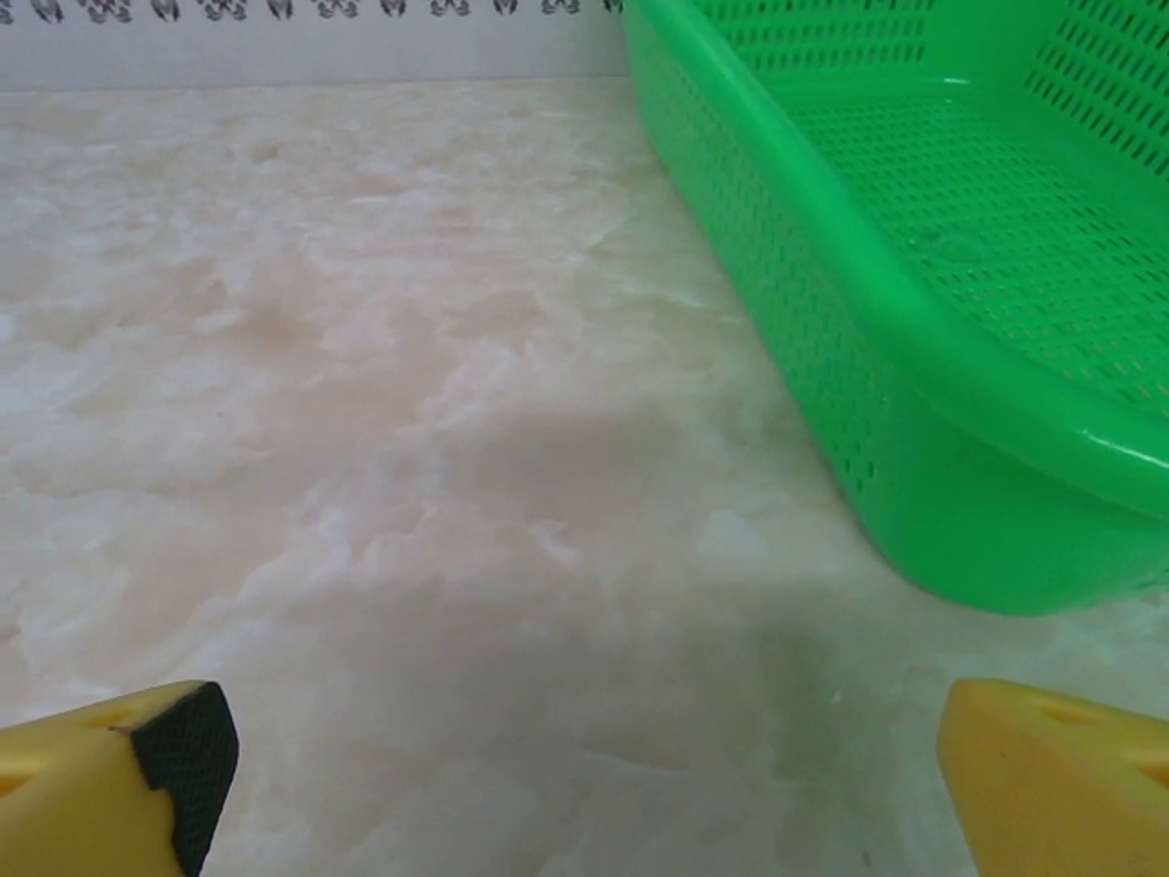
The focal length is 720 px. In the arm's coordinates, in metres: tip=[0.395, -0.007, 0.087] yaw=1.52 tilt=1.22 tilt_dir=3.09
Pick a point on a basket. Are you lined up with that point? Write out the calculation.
Basket: pixel (923, 183)
Spot straight below the gripper: (592, 869)
Gap right in the picture ≈ 0.157 m
Gap up in the picture ≈ 0.274 m
Picture right, in the arm's axes = (cos(yaw), sin(yaw)) = (cos(1.52), sin(1.52)) = (0.051, 0.999)
Picture up, in the arm's axes = (-sin(yaw), cos(yaw)) = (-0.999, 0.051)
Move = gap right × picture right + gap up × picture up = 0.157 × (0.051, 0.999) + 0.274 × (-0.999, 0.051) = (-0.266, 0.171) m
Goal = tip + move = (0.395, -0.007) + (-0.266, 0.171) = (0.129, 0.164) m
Length of the move = √((-0.266)² + 0.171²) = 0.316 m
Lined up (within 0.02 m)? 0.316 ≥ 0.02, so no
